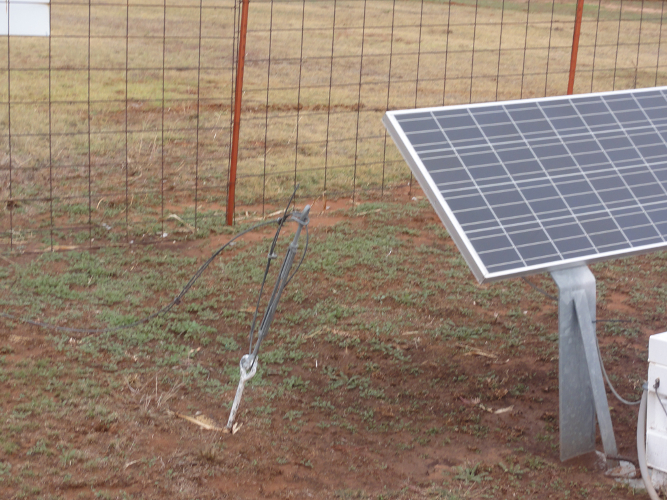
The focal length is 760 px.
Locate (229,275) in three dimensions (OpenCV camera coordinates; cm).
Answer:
(-79, 19, 581)

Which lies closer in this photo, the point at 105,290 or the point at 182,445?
the point at 182,445

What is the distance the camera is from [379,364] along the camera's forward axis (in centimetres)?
474

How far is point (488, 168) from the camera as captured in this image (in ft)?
12.6

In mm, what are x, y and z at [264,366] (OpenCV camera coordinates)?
(-418, 710, 4625)

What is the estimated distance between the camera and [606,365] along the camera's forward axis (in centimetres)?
482

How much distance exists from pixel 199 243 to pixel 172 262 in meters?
0.44

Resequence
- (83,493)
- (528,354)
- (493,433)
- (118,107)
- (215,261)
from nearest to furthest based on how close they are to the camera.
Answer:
(83,493), (493,433), (528,354), (215,261), (118,107)

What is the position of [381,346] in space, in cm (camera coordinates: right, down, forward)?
(31, 62, 493)

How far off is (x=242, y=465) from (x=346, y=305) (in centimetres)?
200

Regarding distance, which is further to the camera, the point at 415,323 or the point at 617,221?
the point at 415,323

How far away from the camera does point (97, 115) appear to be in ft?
31.2

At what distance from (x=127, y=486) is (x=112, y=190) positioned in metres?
4.42

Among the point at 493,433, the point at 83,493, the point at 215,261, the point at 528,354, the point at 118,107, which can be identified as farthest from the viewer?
the point at 118,107

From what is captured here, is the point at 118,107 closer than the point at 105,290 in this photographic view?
No

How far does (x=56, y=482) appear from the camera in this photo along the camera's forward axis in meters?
3.41

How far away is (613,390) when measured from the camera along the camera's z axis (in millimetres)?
3736

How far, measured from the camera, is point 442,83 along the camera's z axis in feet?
39.7

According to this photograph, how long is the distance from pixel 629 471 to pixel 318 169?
507 cm

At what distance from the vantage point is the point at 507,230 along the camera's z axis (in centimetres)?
355

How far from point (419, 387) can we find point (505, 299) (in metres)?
1.45

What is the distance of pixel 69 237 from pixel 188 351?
2.20 meters

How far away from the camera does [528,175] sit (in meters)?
3.87
